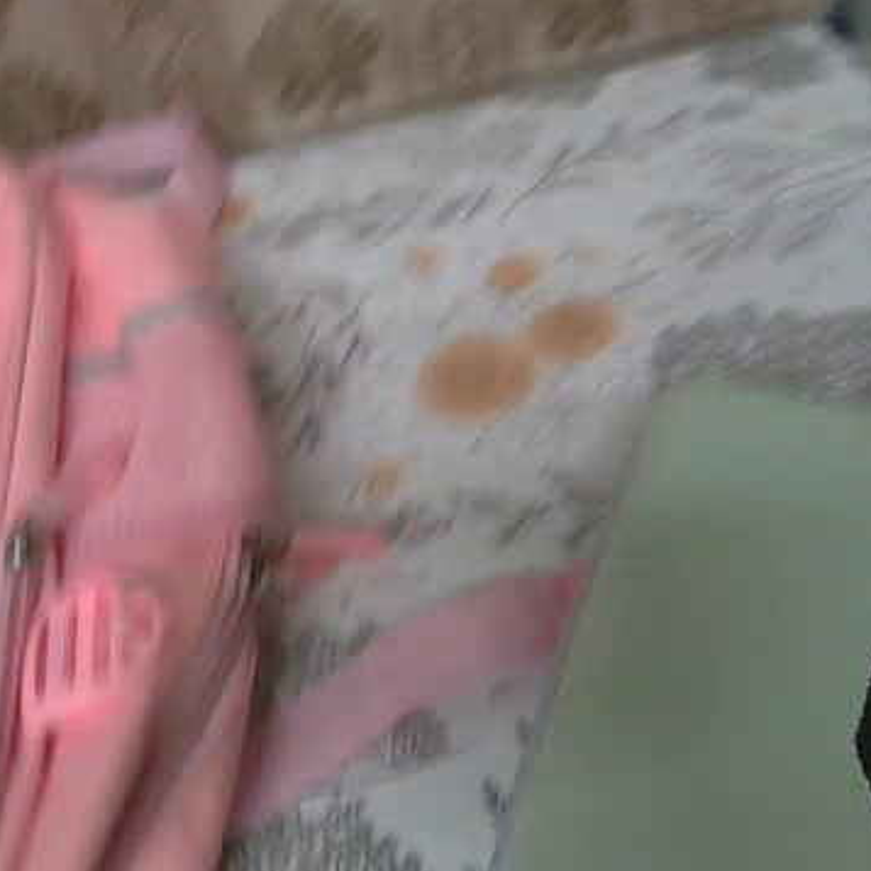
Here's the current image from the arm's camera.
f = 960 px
the pale green case at (720, 662) distance from viewpoint - 0.211 m
the pale green case at (720, 662) lateral displacement from the fingertips - Right 0.074 m
the loose pink strap at (428, 642) left-right offset from the fingertips - Right 0.012 m
fingers to the loose pink strap at (428, 642) forward along the gripper's pointing direction - 0.141 m
